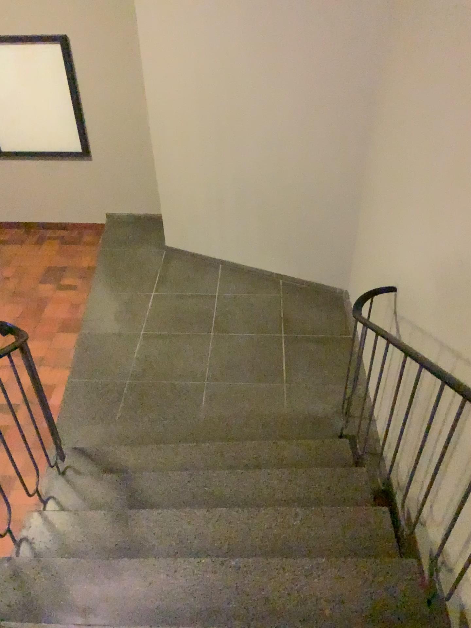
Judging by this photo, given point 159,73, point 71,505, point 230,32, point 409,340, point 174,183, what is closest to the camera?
point 71,505

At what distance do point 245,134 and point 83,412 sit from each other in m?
2.46

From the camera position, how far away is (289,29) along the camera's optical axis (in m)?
3.58

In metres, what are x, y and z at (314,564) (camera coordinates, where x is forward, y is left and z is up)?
(1.99, -0.30, -0.98)

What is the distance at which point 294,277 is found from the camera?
479 cm

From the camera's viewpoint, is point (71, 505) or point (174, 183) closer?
point (71, 505)

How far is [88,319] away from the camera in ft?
14.7

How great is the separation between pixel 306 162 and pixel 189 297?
5.11ft

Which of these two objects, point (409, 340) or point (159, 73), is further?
point (159, 73)

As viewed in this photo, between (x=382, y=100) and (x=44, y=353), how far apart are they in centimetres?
318

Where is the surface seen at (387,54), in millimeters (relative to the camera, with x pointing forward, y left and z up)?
(3150, -926, 1532)

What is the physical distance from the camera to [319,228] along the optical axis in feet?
14.3

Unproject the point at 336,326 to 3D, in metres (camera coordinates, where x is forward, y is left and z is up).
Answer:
(4.34, -0.85, -0.16)

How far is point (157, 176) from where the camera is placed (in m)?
4.78

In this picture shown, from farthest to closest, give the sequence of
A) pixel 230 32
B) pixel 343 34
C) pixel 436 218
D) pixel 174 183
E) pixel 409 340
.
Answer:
pixel 174 183 → pixel 230 32 → pixel 343 34 → pixel 409 340 → pixel 436 218

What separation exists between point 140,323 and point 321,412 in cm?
175

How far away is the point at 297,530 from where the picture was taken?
7.32ft

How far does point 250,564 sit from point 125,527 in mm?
603

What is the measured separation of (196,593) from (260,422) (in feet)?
5.30

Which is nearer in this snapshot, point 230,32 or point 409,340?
point 409,340

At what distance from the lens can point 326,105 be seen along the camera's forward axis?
3760 millimetres

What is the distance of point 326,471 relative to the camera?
9.09 ft

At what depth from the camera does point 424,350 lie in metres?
2.41
